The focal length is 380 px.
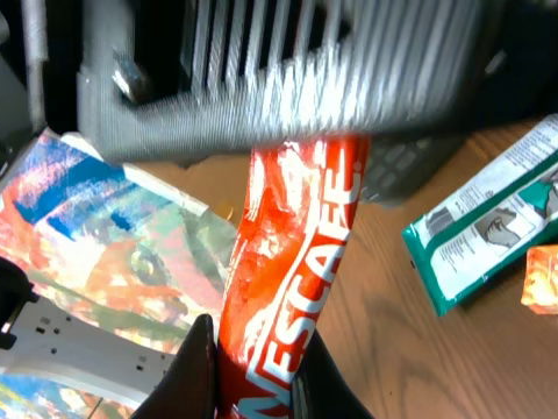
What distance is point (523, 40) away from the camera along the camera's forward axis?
0.236 feet

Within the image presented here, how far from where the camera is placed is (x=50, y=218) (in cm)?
92.3

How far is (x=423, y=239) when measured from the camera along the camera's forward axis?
17.90 inches

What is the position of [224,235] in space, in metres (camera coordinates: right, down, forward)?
(-0.150, 0.072, 1.026)

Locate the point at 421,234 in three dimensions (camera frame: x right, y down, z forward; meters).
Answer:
(0.168, 0.030, 0.462)

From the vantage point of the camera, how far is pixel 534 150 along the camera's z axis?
0.399 meters

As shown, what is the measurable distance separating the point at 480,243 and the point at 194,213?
73.5cm

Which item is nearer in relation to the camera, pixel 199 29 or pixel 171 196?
pixel 199 29

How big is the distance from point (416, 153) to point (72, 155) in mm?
756

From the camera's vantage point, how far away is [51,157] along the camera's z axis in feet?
2.780

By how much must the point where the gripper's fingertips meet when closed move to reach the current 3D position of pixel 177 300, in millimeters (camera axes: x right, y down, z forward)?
(-298, 239, 1016)

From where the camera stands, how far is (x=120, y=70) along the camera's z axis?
3.09 inches

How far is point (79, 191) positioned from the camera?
89.9cm

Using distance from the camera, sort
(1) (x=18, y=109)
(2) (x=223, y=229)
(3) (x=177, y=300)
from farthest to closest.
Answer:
1. (3) (x=177, y=300)
2. (2) (x=223, y=229)
3. (1) (x=18, y=109)

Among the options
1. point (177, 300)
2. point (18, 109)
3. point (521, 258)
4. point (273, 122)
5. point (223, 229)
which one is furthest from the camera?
point (177, 300)

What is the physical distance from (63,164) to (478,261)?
2.856 ft

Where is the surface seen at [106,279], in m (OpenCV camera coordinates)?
(-0.495, 0.202, 1.042)

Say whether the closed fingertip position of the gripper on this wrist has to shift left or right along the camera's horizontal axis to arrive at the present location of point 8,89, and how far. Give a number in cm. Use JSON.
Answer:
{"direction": "left", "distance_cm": 10.9}

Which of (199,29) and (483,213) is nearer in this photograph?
(199,29)

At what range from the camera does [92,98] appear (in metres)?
0.086

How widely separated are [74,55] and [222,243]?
959mm

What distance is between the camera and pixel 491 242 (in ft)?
1.202

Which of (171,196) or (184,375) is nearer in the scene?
(184,375)

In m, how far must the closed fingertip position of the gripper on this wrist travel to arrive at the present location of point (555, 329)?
0.328

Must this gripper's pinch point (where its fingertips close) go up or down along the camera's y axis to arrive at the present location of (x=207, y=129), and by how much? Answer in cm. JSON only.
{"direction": "up", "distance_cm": 4.9}

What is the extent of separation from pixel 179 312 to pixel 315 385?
1.154m

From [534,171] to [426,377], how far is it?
22.7 centimetres
